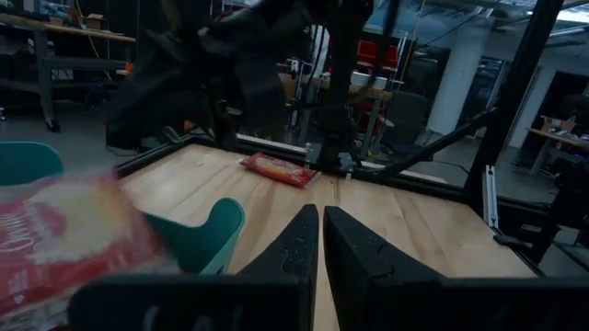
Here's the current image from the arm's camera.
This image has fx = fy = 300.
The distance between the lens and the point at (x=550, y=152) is 4.10 m.
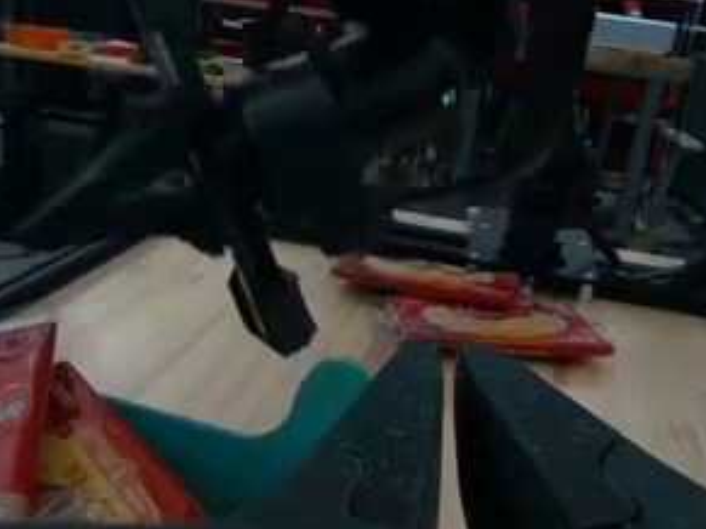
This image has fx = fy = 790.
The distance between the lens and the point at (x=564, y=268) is 0.75 m.
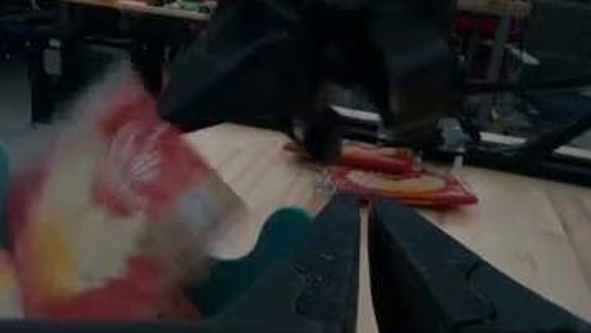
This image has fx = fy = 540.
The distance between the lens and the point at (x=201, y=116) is 0.26 m.
